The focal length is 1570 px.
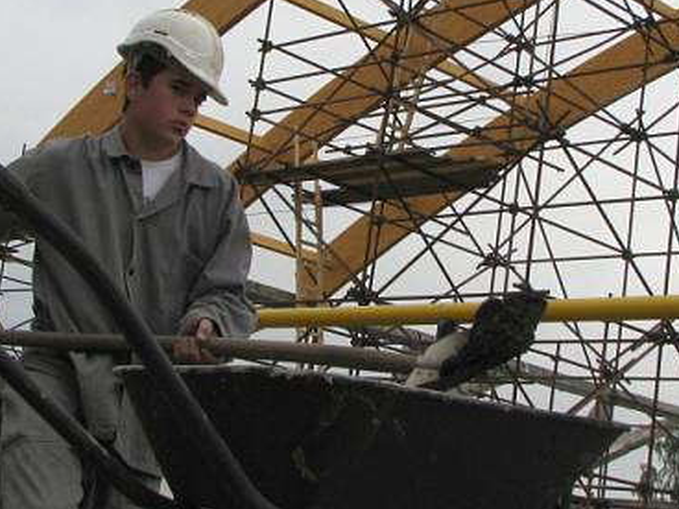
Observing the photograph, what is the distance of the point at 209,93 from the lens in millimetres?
4034

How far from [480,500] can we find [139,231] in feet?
3.87

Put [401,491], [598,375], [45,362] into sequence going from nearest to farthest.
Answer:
[401,491] → [45,362] → [598,375]

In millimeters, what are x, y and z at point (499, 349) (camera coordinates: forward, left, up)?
(3226, -326, -194)

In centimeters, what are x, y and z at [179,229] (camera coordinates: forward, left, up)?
(404, 41, 6)

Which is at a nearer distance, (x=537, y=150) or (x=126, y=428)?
(x=126, y=428)

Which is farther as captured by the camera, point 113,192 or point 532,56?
point 532,56

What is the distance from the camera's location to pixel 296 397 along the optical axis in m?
3.10

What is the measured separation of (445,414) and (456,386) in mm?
181

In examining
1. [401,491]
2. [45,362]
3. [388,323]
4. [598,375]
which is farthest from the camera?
[598,375]

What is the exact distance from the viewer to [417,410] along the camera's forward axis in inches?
124

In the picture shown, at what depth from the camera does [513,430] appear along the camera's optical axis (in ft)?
10.8

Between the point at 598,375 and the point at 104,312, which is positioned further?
the point at 598,375

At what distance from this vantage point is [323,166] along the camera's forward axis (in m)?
16.4

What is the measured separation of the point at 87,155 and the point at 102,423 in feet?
2.28

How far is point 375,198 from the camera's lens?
15346 millimetres

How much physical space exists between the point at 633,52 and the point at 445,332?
1422 centimetres

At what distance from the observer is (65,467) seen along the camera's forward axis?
12.6 ft

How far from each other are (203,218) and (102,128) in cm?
1717

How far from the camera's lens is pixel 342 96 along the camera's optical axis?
18.5 metres

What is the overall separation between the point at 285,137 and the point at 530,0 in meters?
3.90

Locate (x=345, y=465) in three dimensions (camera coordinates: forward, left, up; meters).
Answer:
(3.17, -0.01, -0.42)

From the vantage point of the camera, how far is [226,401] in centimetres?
324
